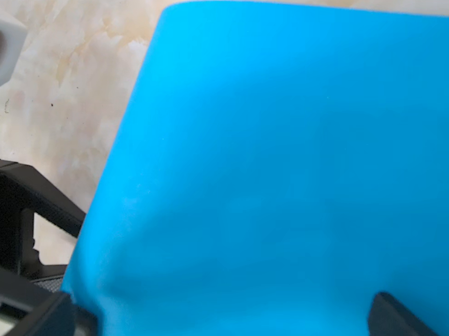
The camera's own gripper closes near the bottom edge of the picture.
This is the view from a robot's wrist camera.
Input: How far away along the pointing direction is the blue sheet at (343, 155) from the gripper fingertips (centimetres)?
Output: approximately 3 cm
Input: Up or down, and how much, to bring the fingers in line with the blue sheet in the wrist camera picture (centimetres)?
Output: up by 4 cm
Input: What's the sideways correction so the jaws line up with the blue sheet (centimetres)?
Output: right by 4 cm
